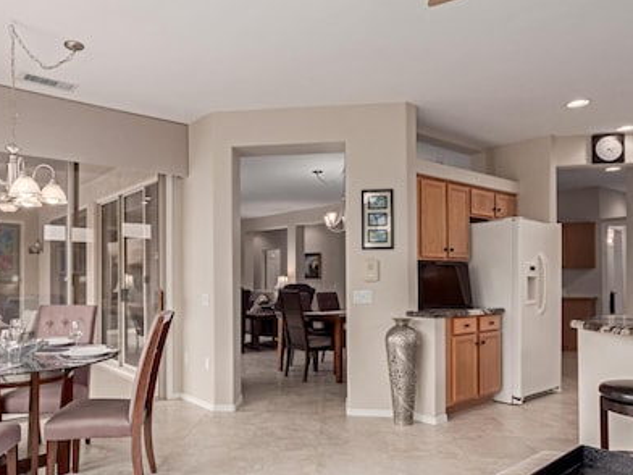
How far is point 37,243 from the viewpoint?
4.02 meters

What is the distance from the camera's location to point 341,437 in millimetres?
3703

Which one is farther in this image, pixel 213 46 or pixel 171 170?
pixel 171 170

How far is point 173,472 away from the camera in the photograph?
2.92 metres

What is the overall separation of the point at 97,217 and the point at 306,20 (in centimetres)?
292

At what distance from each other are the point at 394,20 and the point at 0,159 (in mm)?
3068

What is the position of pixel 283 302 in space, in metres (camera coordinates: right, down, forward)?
(-0.41, 0.78, 6.02)

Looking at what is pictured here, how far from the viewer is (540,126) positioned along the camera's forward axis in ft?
17.5

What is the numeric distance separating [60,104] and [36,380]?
2547 mm

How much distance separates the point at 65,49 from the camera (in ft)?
10.5

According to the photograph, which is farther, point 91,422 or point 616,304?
point 616,304

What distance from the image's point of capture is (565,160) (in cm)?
569

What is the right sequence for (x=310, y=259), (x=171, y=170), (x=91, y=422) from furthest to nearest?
1. (x=310, y=259)
2. (x=171, y=170)
3. (x=91, y=422)

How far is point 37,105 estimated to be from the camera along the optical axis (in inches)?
153

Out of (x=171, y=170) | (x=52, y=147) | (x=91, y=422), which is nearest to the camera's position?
(x=91, y=422)

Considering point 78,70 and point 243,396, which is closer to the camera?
point 78,70

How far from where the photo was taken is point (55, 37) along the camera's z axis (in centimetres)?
303

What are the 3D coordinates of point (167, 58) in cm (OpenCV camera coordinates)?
(-101, -120, 340)

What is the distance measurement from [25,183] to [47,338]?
3.96 ft

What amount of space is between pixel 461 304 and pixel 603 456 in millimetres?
3470

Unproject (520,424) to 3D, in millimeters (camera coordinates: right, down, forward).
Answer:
(1613, 1500, 4201)

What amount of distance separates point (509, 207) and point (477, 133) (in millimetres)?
888

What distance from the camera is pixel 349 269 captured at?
4419 millimetres
